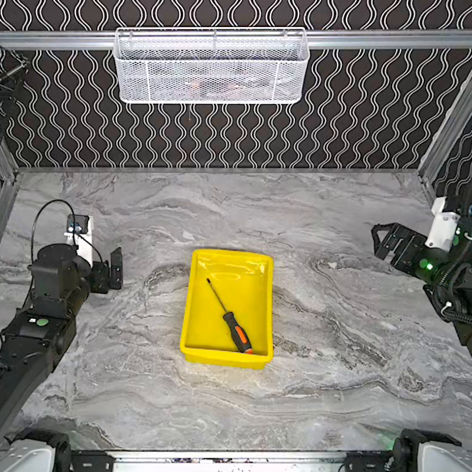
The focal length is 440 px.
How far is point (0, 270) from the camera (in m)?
1.031
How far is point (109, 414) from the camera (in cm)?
83.4
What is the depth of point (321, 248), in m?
1.058
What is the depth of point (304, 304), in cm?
97.6
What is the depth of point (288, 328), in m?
0.942
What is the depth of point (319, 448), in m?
0.798
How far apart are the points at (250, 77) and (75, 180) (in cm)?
55.4
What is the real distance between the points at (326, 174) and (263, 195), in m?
0.202
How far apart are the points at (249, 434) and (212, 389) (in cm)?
10.5
